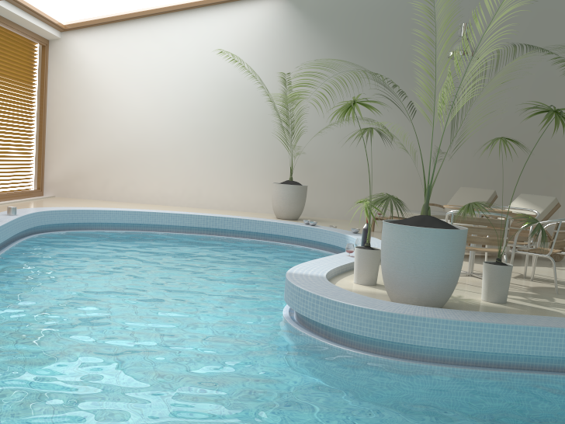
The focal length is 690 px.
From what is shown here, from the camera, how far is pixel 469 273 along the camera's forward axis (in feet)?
23.8

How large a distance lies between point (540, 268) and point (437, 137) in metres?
5.60

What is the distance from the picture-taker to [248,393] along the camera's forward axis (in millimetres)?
3814

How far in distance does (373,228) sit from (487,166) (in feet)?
11.3

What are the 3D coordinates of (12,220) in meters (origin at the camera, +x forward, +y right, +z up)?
(8.48, -3.31, -0.10)

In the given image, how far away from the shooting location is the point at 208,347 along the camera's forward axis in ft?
15.4

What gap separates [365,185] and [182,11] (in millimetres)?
4882

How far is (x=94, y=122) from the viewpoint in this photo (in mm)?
13591

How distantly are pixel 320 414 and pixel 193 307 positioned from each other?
8.22ft

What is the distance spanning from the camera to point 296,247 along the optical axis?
10.7m

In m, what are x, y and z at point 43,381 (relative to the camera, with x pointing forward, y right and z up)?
(3.75, -1.32, -0.93)

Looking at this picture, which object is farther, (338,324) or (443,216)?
(443,216)

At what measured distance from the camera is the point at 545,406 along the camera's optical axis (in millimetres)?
3972

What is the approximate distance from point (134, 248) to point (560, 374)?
19.8ft

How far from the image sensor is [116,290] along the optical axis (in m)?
6.38

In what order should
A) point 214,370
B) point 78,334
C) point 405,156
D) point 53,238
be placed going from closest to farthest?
point 214,370, point 78,334, point 53,238, point 405,156

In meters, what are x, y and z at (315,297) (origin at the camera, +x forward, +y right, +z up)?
(5.15, 0.25, -0.64)

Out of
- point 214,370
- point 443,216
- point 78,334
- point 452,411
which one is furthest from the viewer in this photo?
point 443,216

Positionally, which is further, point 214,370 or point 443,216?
point 443,216

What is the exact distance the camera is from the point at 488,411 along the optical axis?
12.5ft

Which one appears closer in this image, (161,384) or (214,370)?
(161,384)

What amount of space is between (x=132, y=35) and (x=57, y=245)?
597 cm

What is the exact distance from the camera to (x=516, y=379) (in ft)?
14.7
